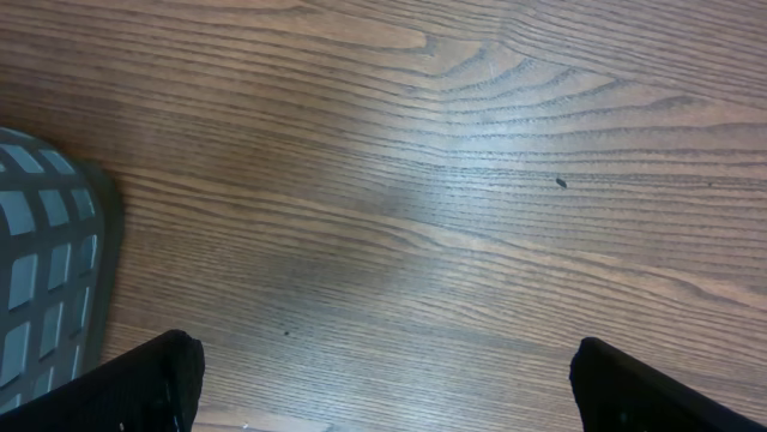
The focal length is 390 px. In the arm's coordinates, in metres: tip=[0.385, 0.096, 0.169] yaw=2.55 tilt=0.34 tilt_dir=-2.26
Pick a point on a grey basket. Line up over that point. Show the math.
Grey basket: pixel (56, 226)
Where the gripper would land: (375, 235)
Gap right in the image ~ -0.152 m
Gap up in the image ~ 0.018 m
Image right, in the arm's axes = (cos(yaw), sin(yaw)) = (cos(2.55), sin(2.55)) = (-0.830, 0.558)
Image up, in the arm's axes = (-sin(yaw), cos(yaw)) = (-0.558, -0.830)
Move = gap right * image right + gap up * image up = -0.152 * (-0.830, 0.558) + 0.018 * (-0.558, -0.830) = (0.116, -0.100) m
Target = tip + move = (0.385, 0.096) + (0.116, -0.100) = (0.501, -0.004) m
Distance to move = sqrt(0.116**2 + (-0.100)**2) = 0.153 m
Lined up before the move (within 0.02 m)? 0.153 >= 0.02, so no
